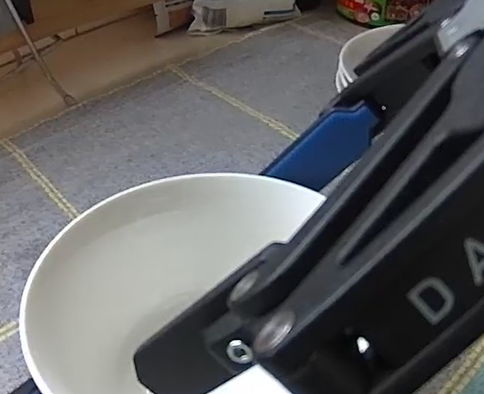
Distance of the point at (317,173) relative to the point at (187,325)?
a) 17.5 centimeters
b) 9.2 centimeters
b
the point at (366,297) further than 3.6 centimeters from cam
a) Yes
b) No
a
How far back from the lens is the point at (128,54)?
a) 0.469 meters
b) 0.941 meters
a
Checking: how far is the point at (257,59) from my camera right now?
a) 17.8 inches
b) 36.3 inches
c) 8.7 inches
a
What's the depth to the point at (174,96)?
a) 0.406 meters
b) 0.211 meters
a
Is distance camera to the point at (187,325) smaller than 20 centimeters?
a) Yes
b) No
a
